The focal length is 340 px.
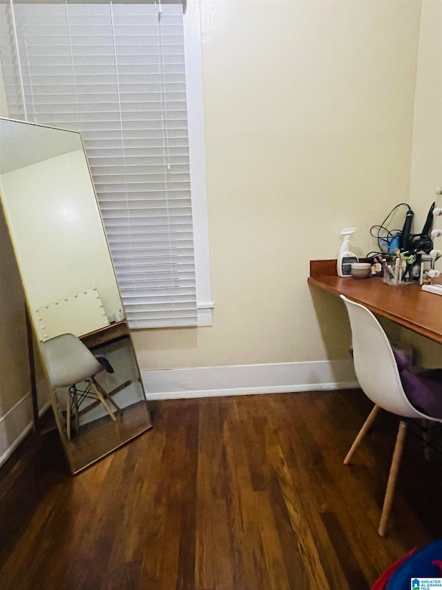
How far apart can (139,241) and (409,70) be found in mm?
1931

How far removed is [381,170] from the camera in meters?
2.16

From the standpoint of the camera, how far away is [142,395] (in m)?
2.07

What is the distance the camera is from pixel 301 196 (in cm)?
216

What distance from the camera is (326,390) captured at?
7.79 ft

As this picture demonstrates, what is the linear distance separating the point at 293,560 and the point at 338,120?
2.23 meters

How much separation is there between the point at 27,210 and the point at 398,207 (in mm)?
2148

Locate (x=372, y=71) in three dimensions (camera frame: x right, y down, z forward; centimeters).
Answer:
(91, -133, 205)

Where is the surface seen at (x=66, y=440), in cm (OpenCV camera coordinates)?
(-76, 72, 168)

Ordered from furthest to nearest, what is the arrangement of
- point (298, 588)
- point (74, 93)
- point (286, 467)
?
point (74, 93)
point (286, 467)
point (298, 588)

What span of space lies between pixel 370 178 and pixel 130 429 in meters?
2.10

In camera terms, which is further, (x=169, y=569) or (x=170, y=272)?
(x=170, y=272)

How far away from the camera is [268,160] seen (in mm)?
2105

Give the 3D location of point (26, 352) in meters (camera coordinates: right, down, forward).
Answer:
(-1.18, 0.35, 2.08)

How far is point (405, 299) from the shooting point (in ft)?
5.04

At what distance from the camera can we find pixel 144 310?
2.20 meters

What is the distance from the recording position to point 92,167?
2.03 meters

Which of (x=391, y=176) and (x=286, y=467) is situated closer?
(x=286, y=467)

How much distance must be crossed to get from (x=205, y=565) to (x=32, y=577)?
0.60 m

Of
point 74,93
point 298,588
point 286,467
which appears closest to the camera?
point 298,588

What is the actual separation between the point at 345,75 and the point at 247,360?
73.4 inches

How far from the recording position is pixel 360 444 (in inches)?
70.5

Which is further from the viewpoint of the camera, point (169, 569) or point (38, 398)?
point (38, 398)
